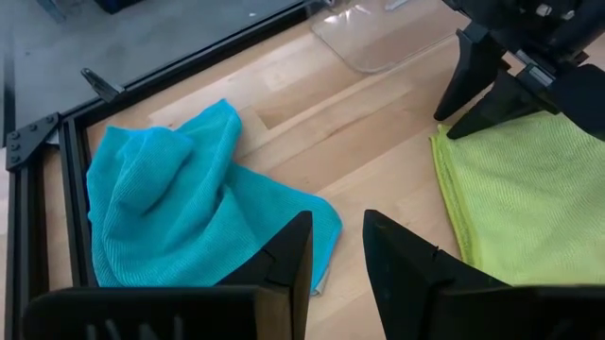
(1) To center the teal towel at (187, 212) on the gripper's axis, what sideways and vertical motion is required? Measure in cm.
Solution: left 11.5 cm, down 7.0 cm
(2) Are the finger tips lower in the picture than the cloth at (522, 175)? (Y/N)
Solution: Y
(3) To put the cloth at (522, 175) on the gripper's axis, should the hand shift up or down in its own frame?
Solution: down
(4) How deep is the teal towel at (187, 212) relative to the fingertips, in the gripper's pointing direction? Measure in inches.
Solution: about 5.7 in
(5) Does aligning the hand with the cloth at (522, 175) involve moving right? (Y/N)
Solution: Y
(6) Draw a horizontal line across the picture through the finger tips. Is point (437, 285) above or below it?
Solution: below
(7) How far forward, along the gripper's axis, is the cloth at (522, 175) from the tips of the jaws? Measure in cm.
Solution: about 14.9 cm
